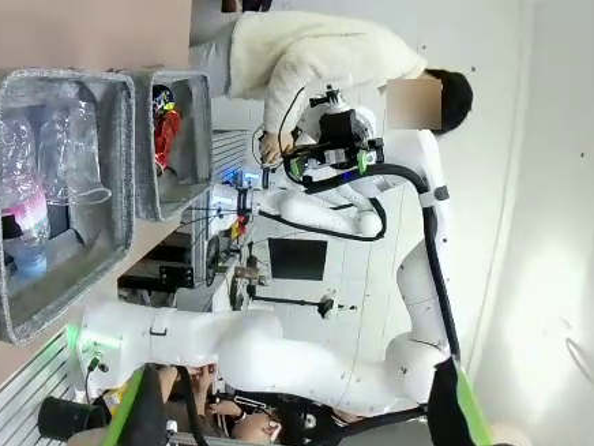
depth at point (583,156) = 2.54 m
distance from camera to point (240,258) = 2.65 m
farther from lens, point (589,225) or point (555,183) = point (555,183)
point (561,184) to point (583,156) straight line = 0.28 m
